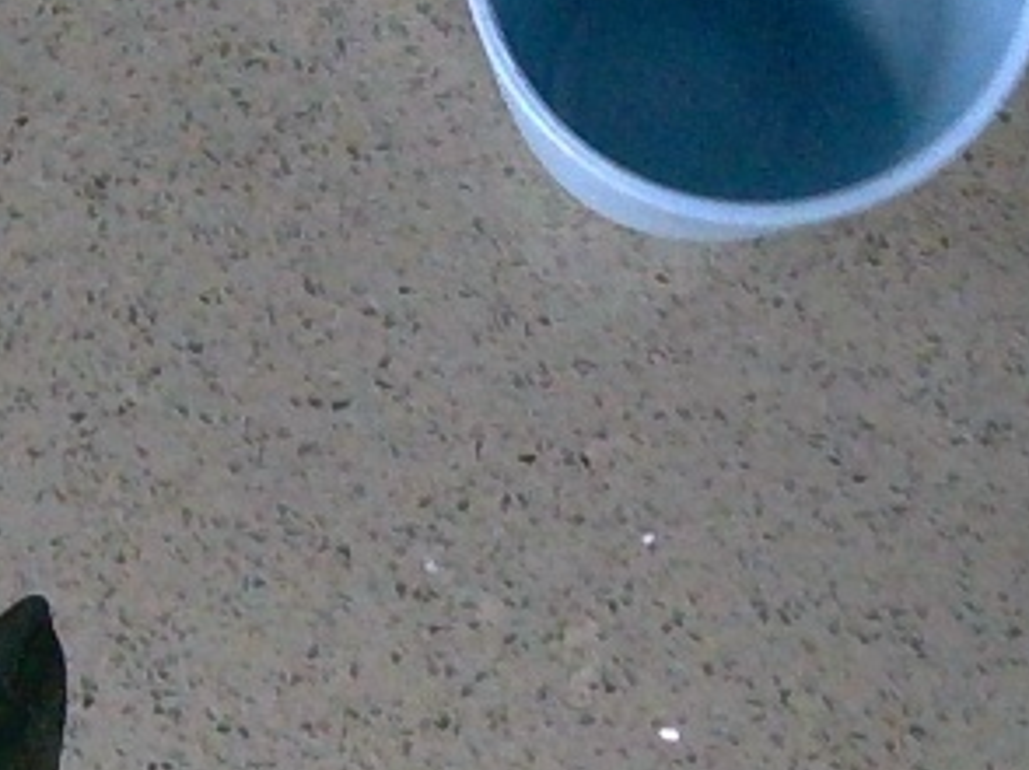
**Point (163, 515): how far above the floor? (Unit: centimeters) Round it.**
around 0 cm

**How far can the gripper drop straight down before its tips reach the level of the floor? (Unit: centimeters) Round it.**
around 18 cm

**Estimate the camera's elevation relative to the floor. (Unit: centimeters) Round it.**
around 28 cm

